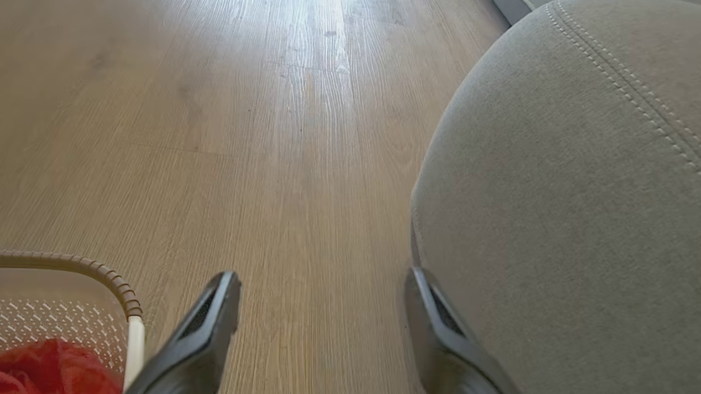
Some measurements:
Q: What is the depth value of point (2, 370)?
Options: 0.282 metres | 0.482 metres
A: 0.282 metres
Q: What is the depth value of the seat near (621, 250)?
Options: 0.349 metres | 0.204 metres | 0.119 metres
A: 0.204 metres
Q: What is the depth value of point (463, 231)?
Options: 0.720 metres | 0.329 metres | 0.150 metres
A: 0.329 metres
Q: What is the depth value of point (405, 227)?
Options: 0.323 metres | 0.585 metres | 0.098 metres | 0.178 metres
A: 0.585 metres
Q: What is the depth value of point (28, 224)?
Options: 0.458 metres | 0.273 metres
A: 0.458 metres
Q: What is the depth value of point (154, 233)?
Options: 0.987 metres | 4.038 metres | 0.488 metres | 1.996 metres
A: 0.488 metres
